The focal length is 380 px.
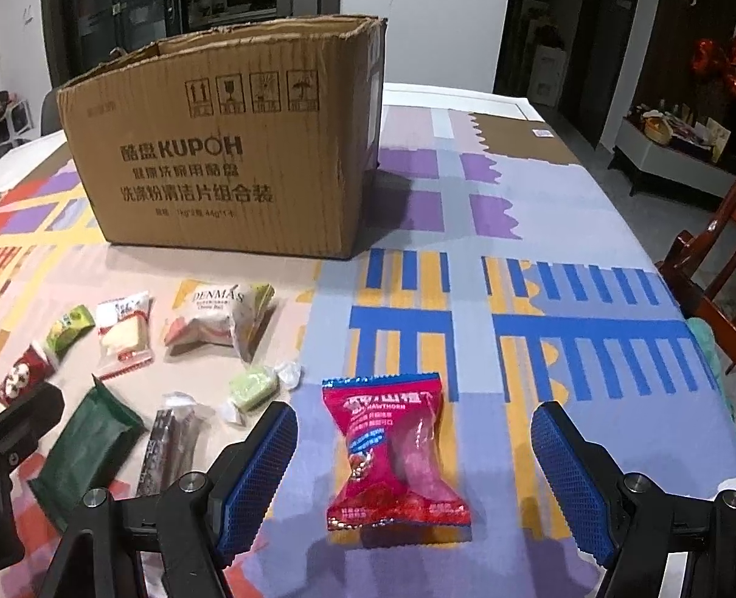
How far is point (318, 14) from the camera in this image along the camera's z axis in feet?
3.709

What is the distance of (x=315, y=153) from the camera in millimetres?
201

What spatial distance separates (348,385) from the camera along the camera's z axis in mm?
174

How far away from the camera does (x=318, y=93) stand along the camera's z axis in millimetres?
174

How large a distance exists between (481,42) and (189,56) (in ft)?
4.418

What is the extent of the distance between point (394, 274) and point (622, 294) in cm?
17.7

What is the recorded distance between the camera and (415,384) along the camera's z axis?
0.576 ft

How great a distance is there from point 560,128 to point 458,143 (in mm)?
2817

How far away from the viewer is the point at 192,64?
0.164 metres

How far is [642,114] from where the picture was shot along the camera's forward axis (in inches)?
63.52

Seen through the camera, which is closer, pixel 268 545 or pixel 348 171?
pixel 268 545

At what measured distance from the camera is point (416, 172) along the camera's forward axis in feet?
1.173

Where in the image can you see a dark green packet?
(90, 444)

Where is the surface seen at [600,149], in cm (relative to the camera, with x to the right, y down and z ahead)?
(167.1, -112.1, 220.9)

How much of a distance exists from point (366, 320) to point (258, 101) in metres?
0.144

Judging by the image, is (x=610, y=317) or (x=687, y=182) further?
(x=687, y=182)

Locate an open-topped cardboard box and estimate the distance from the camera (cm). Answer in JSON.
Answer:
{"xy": [227, 152], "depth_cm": 20.7}

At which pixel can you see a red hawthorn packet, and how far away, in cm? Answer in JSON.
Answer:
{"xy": [397, 462], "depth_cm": 14.1}

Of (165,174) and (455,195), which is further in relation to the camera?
(455,195)

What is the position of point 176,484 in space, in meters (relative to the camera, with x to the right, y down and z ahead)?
(-0.047, 0.043, 0.073)
